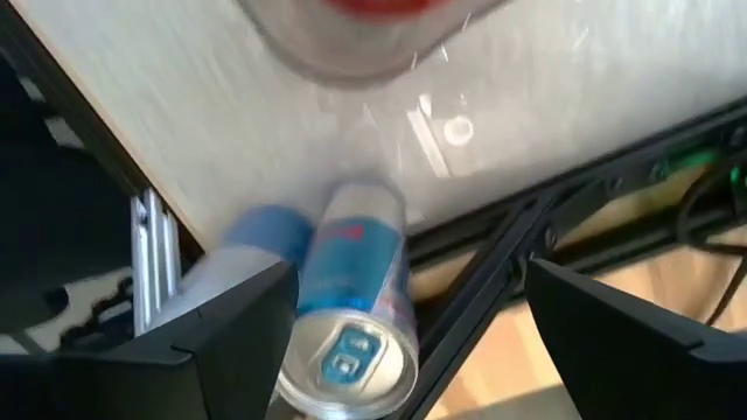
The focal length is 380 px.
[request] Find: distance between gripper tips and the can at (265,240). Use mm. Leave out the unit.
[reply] 128
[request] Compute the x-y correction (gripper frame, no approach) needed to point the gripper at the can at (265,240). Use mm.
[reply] 76 left and 35 down
